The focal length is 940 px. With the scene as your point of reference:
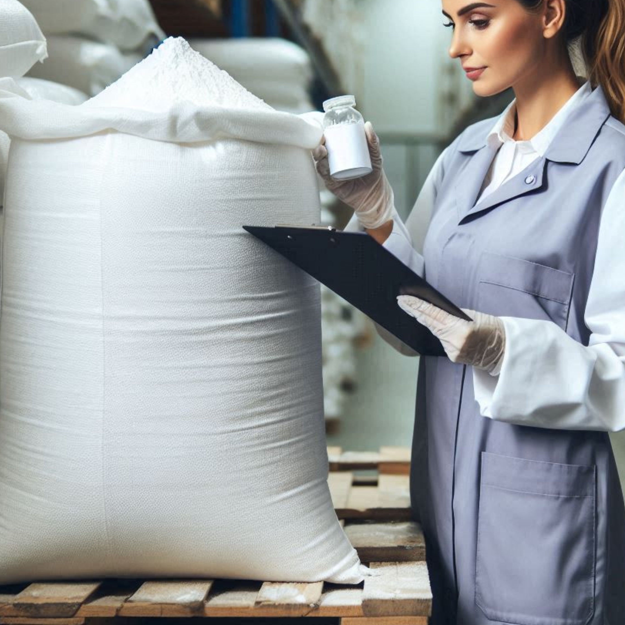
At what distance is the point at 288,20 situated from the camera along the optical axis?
6349 millimetres

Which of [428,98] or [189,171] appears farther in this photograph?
[428,98]

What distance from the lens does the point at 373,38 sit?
1663 cm

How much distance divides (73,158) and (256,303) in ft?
1.13

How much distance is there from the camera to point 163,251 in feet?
4.53

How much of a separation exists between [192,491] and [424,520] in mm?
582

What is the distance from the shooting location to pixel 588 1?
5.54 feet

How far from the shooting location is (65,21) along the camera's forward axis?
2.48m

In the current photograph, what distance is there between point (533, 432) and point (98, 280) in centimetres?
75

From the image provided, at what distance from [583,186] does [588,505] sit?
532 millimetres

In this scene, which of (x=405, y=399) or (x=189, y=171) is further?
(x=405, y=399)

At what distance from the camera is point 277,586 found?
1440mm

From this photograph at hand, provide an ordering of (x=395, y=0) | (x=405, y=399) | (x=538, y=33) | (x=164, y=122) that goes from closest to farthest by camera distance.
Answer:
(x=164, y=122)
(x=538, y=33)
(x=405, y=399)
(x=395, y=0)

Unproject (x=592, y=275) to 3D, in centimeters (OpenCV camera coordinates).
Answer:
(47, -6, 156)

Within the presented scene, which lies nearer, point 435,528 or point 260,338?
point 260,338

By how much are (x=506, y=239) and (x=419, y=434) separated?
473mm

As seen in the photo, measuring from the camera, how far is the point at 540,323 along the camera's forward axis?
1450 mm

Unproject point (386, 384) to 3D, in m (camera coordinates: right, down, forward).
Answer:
(0.68, 0.66, 8.57)

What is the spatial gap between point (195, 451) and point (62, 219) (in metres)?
0.40

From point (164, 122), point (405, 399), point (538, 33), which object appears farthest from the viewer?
point (405, 399)

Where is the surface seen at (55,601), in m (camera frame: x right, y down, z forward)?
(-0.37, 0.42, 1.37)

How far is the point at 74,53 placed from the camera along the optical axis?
2.51 meters

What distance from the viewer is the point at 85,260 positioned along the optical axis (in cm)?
139
